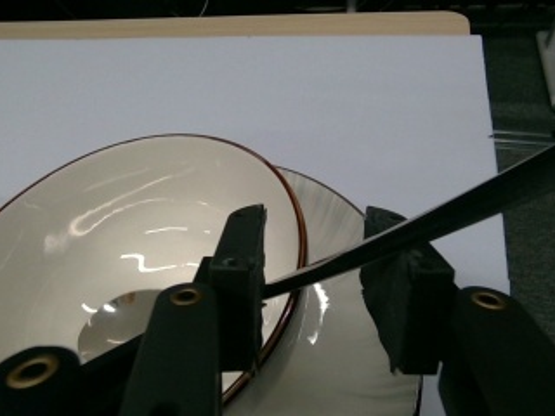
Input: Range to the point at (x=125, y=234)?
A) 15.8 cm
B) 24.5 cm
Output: A)
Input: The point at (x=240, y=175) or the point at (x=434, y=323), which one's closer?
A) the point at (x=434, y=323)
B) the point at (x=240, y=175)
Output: A)
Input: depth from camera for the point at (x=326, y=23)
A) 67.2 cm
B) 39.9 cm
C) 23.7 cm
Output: B)
